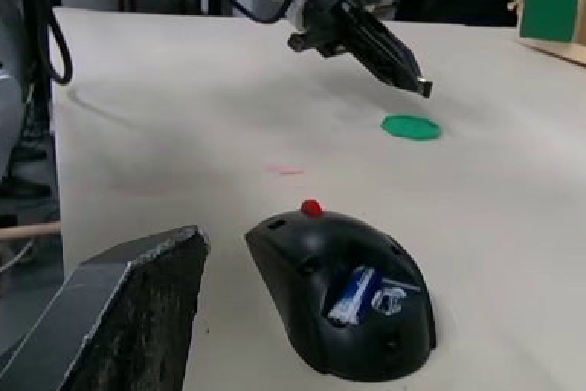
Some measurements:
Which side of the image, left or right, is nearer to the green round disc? right
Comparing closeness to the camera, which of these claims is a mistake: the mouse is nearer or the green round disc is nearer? the green round disc is nearer
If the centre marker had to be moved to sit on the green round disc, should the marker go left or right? right
